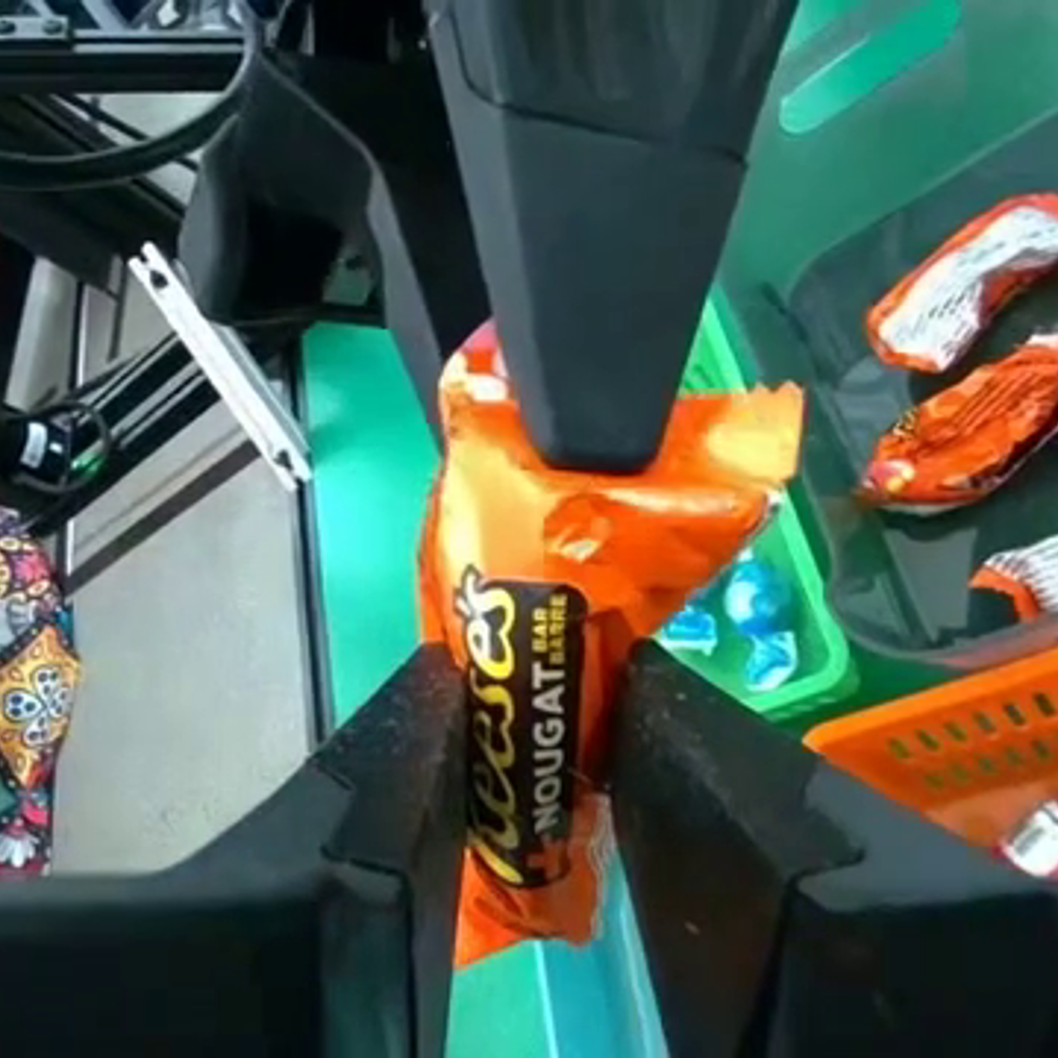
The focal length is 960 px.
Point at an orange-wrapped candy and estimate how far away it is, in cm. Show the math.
Pixel: (956, 445)
Edges: (947, 391), (1002, 481)
Apparent size = sqrt((1002 - 947)**2 + (481 - 391)**2) = 105 px
Physical size ~ 3.0 cm
Distance from the camera = focal length * physical size / apparent size = 960 * 3.0 / 105 = 27.4 cm
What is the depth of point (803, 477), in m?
0.280
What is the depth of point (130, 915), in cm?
3.5
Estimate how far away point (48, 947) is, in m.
0.035
